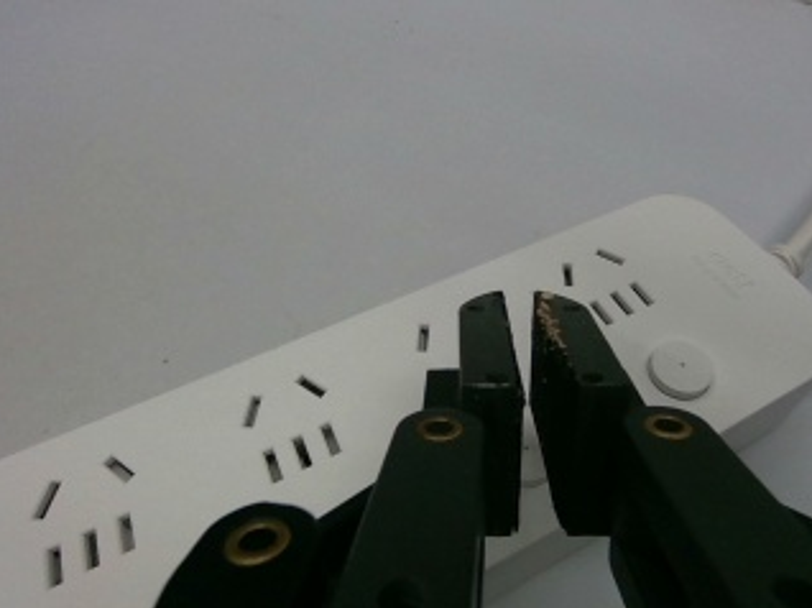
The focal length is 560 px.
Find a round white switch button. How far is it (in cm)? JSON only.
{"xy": [680, 364], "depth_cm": 12.6}
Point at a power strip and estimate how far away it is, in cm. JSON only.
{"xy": [70, 527], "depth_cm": 10.6}
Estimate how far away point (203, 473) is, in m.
0.112
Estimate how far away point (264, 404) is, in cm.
12.1
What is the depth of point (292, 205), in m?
0.200
